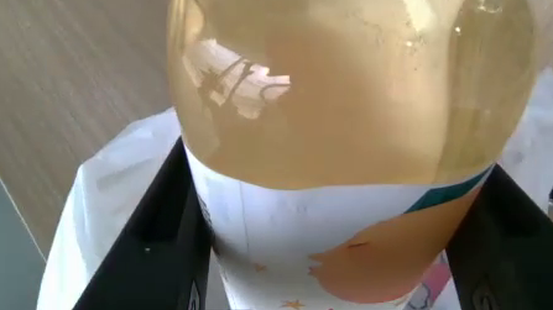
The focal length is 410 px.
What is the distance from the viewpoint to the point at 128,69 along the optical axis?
0.381 metres

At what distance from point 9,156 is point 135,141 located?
14.4cm

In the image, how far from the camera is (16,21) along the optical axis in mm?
400

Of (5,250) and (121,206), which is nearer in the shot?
(121,206)

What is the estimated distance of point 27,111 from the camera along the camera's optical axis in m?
0.344

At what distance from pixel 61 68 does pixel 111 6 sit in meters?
0.097

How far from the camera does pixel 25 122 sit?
338 mm

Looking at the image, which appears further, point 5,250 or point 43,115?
point 5,250

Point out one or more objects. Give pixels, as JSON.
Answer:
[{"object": "crumpled bag", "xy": [87, 240]}, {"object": "bottle", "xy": [347, 103]}]

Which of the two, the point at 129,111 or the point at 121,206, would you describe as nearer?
the point at 121,206

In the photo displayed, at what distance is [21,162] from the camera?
31.8 cm

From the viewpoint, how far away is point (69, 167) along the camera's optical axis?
321 millimetres

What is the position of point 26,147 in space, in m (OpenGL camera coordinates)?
(-0.201, 0.006, -0.326)

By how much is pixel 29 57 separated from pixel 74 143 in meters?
0.115

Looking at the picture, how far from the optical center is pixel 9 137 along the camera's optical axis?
0.329m

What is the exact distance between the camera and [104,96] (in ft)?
1.187

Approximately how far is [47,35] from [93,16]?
0.159ft

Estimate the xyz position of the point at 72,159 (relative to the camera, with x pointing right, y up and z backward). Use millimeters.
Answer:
(-164, -4, -325)
